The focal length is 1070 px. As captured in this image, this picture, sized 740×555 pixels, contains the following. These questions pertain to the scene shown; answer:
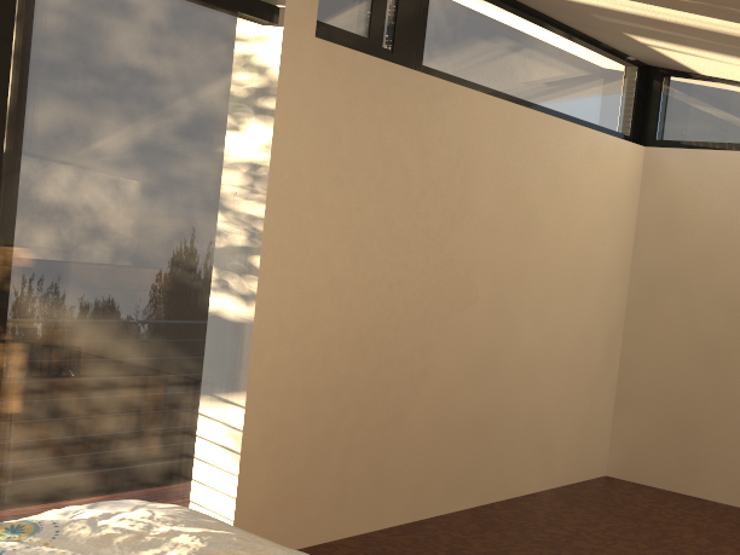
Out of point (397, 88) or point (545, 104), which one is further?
point (545, 104)

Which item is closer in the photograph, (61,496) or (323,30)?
(61,496)

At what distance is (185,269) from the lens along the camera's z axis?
12.3 feet

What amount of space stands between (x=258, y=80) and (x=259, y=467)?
4.67 ft

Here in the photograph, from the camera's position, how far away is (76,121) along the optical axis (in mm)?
3381

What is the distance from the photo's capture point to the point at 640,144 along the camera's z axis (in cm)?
630

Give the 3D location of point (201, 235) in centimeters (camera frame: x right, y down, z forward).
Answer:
(-57, -14, 379)

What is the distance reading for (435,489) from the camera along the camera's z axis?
4949mm

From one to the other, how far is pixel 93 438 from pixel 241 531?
4.43 ft

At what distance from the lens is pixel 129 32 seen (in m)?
3.49

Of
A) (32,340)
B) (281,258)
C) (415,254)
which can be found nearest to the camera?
(32,340)

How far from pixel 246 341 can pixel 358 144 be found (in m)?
0.92

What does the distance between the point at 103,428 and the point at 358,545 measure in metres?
1.30

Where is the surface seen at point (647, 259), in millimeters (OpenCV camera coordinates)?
(1627, -109, 6151)

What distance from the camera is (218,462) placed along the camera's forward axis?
13.0ft

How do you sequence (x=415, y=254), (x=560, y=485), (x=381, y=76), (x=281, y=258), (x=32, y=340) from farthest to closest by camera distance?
1. (x=560, y=485)
2. (x=415, y=254)
3. (x=381, y=76)
4. (x=281, y=258)
5. (x=32, y=340)

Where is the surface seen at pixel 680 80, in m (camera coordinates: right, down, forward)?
(1.82, -1.16, 6.16)

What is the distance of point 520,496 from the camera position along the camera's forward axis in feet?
18.1

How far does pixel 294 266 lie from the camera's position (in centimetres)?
410

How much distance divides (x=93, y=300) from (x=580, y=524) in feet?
8.80

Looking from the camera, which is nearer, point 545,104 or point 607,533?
point 607,533

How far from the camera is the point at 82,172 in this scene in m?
3.41

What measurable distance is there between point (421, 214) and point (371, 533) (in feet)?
4.56
